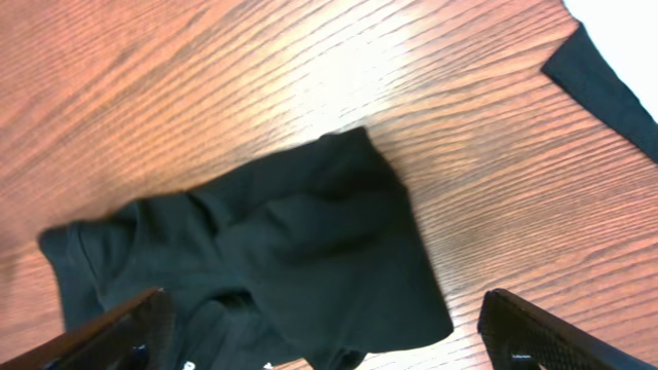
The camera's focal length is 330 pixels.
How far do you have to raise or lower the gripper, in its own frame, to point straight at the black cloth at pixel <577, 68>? Up: 1.9 inches.
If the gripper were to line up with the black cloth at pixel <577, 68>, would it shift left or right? Right.
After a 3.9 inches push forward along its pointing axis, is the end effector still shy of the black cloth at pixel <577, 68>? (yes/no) Yes.
